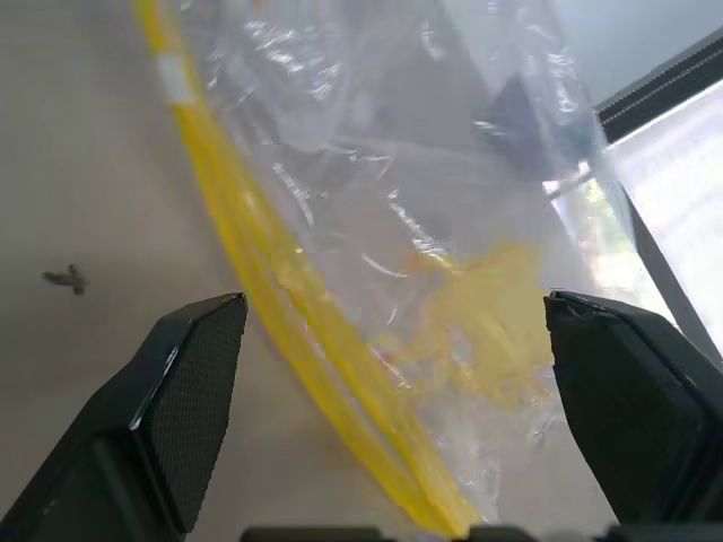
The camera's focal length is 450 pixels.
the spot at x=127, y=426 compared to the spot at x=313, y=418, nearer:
the spot at x=127, y=426
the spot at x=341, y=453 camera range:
134 millimeters
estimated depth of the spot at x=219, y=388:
87 millimeters
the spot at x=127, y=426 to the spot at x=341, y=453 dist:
88 millimeters
